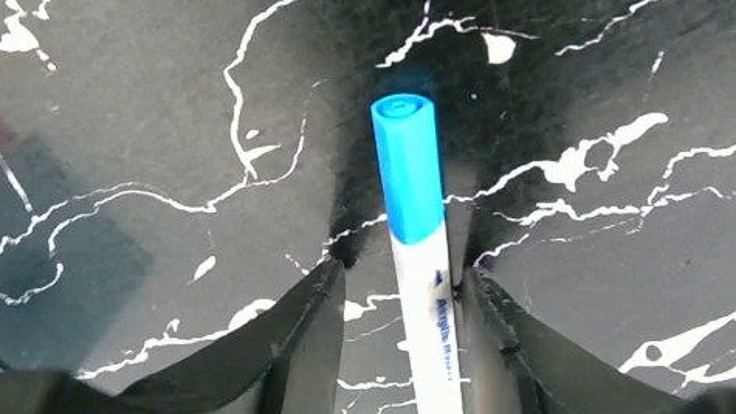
[request] What distance lies between the blue-capped white marker located at x=405, y=132 and the tips of the gripper? No need to be exact.
[reply] 5 cm.
